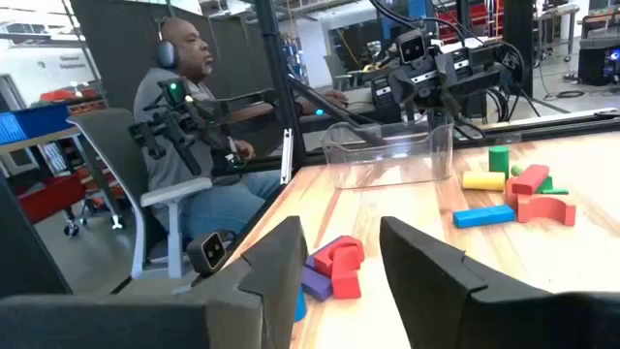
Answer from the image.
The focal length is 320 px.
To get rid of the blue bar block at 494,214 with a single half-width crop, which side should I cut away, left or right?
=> Right.
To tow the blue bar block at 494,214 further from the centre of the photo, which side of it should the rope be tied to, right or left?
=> Right.
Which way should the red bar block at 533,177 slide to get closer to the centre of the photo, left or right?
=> Left.
